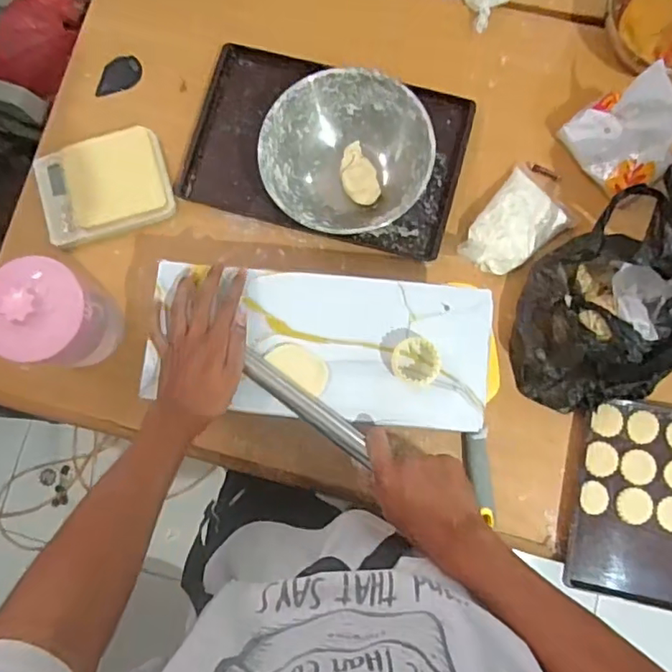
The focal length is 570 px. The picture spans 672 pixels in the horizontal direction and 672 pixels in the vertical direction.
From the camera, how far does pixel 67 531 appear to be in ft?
1.282

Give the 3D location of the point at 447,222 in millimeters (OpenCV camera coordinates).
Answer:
(154, -157, 789)

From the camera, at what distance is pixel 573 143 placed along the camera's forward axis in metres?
0.777

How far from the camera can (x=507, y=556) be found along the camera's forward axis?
49.3 centimetres

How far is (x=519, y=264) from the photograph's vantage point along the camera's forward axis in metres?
0.762

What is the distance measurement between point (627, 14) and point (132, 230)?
28.62 inches

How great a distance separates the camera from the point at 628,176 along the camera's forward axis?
738 millimetres

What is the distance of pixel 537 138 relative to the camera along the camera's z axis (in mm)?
803

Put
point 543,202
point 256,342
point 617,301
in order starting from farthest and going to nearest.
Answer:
1. point 543,202
2. point 617,301
3. point 256,342

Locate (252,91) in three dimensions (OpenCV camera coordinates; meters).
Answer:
(-0.119, -0.348, 0.815)

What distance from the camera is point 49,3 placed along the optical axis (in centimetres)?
146.1

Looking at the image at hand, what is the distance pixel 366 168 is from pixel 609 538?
0.572 metres

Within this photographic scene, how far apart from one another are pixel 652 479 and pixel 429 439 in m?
0.285

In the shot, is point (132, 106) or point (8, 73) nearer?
point (132, 106)

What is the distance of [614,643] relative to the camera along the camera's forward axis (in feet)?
1.416

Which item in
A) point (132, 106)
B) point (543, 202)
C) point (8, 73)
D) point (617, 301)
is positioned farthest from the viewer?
point (8, 73)

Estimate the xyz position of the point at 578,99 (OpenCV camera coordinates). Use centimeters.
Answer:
(33.5, -32.7, 79.2)

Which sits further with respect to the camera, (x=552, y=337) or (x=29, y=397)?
(x=29, y=397)

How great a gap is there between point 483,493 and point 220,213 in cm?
51.5

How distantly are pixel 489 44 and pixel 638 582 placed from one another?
2.443 ft

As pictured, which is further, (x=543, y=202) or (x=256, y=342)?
(x=543, y=202)

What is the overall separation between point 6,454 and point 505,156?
1.614 m

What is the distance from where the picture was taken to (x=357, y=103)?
778 millimetres
